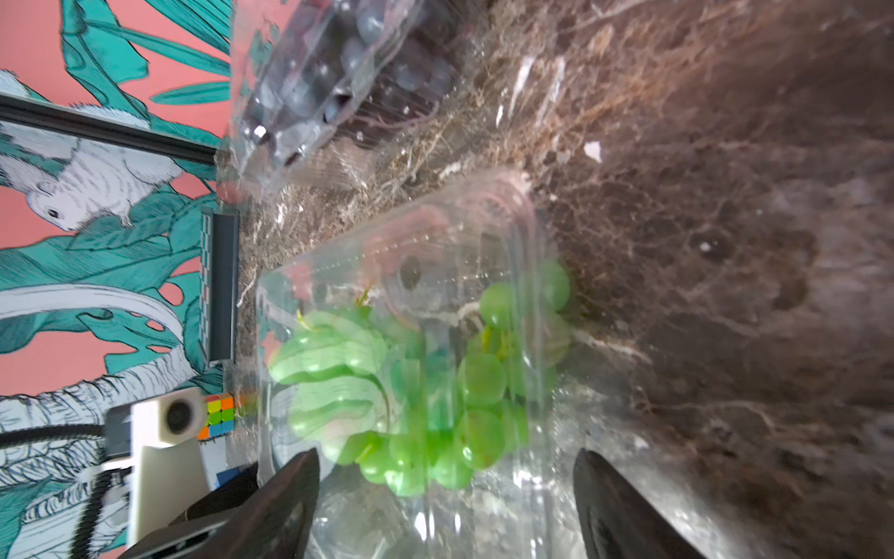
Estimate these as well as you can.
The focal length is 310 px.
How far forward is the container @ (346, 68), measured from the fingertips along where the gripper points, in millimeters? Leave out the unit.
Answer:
77
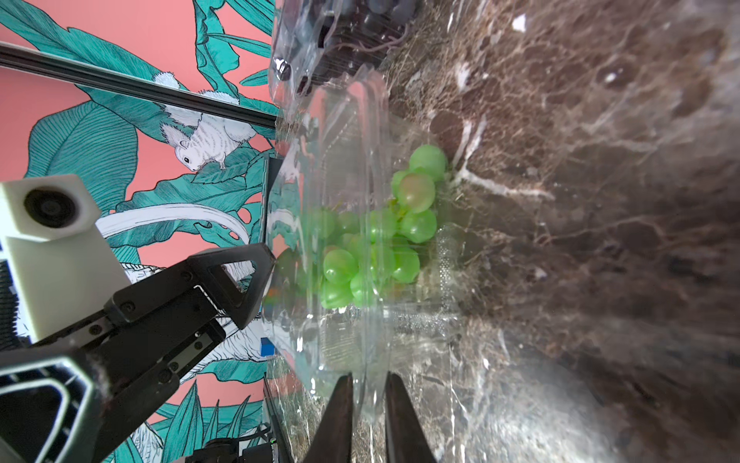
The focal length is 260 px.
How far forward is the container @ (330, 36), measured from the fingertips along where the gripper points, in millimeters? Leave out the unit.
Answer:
128
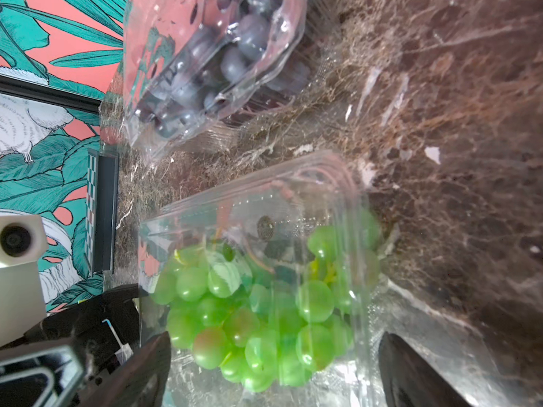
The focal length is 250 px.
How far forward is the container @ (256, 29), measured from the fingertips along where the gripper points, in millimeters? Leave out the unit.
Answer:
52
